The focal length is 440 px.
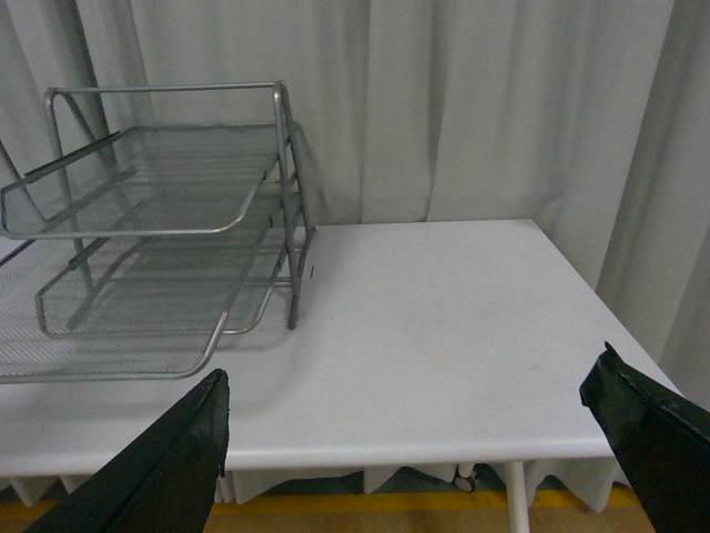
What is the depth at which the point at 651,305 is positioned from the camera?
79.7 centimetres

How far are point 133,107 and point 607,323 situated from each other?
70.7 centimetres

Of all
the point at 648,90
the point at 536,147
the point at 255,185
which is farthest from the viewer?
the point at 536,147

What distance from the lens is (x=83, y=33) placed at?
24.54 inches

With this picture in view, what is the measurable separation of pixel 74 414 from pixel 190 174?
0.386m

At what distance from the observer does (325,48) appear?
626 millimetres

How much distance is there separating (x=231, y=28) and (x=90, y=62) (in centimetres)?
22.2

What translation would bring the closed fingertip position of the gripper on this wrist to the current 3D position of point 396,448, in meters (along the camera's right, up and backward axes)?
(0.029, -0.136, -0.297)

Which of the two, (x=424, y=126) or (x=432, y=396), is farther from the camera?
(x=424, y=126)

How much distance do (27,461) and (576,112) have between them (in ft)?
2.694

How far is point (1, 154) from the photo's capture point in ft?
2.233

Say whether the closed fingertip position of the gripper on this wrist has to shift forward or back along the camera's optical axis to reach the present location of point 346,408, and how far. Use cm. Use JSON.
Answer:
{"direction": "forward", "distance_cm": 34.0}

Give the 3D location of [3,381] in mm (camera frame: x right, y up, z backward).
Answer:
(-295, -92, -368)

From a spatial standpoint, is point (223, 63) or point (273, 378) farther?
point (223, 63)

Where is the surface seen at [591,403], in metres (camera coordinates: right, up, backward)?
(0.055, -0.030, -0.101)

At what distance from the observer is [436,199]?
2.549ft

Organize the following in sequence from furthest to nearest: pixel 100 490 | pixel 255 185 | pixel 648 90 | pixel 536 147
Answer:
pixel 536 147 > pixel 648 90 > pixel 255 185 > pixel 100 490

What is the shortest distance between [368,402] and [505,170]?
494mm

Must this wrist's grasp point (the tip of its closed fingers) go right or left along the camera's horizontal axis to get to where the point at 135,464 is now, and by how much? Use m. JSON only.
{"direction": "left", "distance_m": 0.043}

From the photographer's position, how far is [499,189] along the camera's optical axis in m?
0.774

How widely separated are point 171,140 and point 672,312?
88.8 centimetres

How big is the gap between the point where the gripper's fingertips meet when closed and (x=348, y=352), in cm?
41.8

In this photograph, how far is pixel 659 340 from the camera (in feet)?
2.664

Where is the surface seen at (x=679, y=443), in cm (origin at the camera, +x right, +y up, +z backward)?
(5.6, -2.9, -7.5)

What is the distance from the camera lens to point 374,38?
61.5cm

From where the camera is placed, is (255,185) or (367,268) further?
(367,268)

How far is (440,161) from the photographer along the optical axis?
2.392ft
